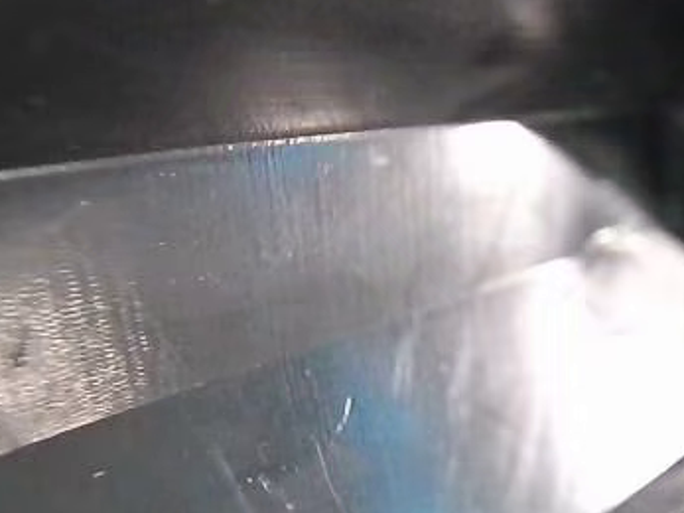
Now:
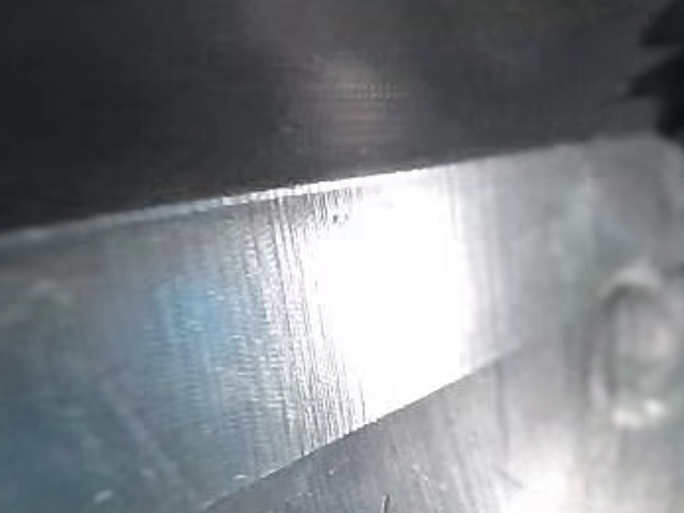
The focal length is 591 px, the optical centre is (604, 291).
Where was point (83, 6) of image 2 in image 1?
on the gripper
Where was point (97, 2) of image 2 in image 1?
on the gripper
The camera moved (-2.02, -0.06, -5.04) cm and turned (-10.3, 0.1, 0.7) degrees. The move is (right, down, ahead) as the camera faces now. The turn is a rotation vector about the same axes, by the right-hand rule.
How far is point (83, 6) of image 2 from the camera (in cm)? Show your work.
Match in image 1: it moves with the camera, so can't triangulate
Depth ≈ 3.8 cm
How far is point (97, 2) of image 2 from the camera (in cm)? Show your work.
Match in image 1: it moves with the camera, so can't triangulate
Depth ≈ 3.8 cm
